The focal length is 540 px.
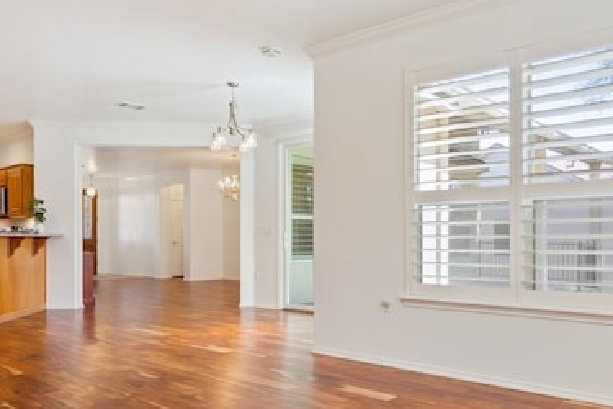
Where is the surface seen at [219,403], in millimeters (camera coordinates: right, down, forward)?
(-511, 1189, 3184)

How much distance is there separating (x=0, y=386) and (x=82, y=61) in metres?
2.89

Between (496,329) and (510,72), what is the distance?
167cm

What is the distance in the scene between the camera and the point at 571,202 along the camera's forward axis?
313 cm

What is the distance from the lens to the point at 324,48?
451cm

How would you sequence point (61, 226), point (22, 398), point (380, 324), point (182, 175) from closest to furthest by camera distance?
point (22, 398) → point (380, 324) → point (61, 226) → point (182, 175)

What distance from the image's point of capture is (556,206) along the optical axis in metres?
3.19

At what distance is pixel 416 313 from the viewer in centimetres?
385

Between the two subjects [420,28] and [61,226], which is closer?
[420,28]

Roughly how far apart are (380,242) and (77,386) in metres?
2.32

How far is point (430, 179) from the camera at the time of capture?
383cm

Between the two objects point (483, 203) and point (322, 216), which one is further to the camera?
point (322, 216)

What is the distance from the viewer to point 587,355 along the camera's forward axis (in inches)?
119

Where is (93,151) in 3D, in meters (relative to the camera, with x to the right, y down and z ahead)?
(-3.55, -0.86, 9.57)

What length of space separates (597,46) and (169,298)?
23.8 feet

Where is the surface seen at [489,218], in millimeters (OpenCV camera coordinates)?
(1223, 95, 3495)

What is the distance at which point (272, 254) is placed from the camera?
7.69 meters

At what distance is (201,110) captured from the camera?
7.01 m

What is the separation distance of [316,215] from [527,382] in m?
2.09

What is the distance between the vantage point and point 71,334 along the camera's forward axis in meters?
5.67

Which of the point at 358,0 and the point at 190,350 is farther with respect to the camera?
the point at 190,350

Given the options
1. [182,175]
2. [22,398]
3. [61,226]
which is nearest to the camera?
[22,398]

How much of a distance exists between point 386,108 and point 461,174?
824mm
